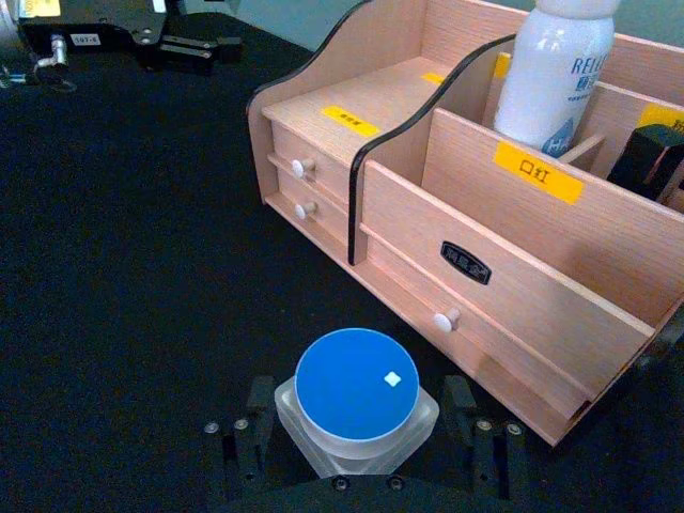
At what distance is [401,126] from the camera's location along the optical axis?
254mm

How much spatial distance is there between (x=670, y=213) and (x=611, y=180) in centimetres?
4.3

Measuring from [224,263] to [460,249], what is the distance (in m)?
0.176

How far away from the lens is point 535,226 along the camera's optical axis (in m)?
0.237

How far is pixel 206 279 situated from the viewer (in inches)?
11.82

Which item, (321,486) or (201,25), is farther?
(201,25)

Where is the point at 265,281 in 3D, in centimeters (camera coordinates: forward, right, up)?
(30.0, -5.2, -1.8)

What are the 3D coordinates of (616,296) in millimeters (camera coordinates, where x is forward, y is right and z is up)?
(219, 145, -21)

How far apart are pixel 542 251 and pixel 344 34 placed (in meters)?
0.215

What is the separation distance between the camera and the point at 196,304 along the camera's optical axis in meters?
0.285

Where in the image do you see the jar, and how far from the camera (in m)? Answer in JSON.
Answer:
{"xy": [355, 392], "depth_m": 0.178}

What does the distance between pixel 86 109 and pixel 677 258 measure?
0.562 meters

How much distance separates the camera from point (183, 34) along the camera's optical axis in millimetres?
679

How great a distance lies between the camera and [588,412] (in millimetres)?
175

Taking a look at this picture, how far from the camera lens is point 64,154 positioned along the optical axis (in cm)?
41.5

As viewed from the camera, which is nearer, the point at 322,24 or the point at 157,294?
the point at 157,294

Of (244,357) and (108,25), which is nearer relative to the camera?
(244,357)

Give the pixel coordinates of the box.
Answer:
[534,258]

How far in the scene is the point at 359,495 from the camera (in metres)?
0.099
